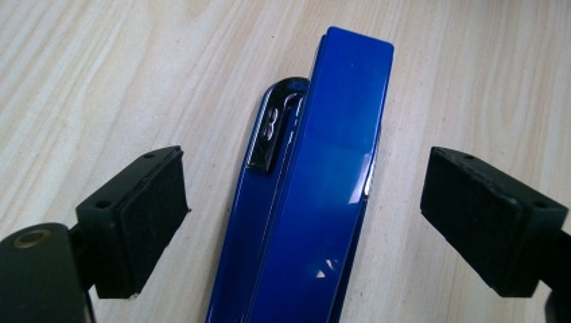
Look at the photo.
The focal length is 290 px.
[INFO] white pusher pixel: No white pusher visible.
